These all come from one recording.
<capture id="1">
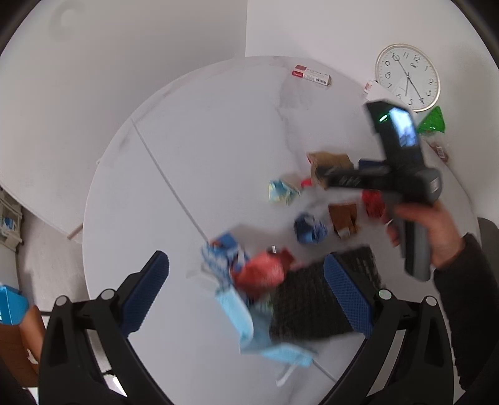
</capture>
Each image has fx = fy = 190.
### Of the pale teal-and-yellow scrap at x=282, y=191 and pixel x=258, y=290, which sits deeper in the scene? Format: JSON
{"estimate": "pale teal-and-yellow scrap at x=282, y=191"}

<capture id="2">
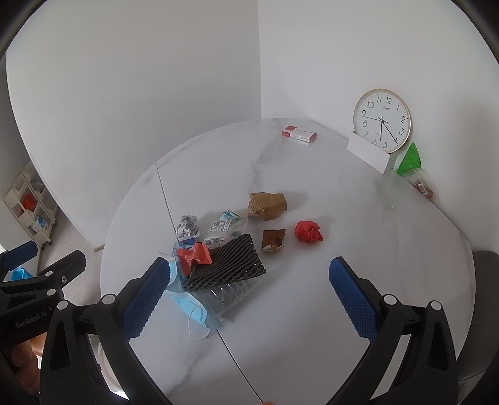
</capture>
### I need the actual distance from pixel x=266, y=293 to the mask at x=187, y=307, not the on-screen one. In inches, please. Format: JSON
{"estimate_in": 6.0}

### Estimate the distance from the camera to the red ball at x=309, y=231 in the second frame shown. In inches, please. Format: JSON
{"estimate_in": 15.7}

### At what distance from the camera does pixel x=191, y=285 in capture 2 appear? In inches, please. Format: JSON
{"estimate_in": 11.2}

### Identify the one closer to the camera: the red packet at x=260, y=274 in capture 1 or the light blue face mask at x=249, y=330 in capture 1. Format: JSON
{"estimate": "light blue face mask"}

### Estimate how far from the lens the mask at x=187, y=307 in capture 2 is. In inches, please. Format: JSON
{"estimate_in": 11.5}

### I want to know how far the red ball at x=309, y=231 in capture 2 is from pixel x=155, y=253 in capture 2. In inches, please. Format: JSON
{"estimate_in": 14.1}

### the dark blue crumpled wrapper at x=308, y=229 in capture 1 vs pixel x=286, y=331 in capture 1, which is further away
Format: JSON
{"estimate": "dark blue crumpled wrapper at x=308, y=229 in capture 1"}

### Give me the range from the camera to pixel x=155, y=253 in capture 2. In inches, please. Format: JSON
{"estimate_in": 16.3}

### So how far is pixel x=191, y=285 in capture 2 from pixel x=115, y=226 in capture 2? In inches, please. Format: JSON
{"estimate_in": 14.3}

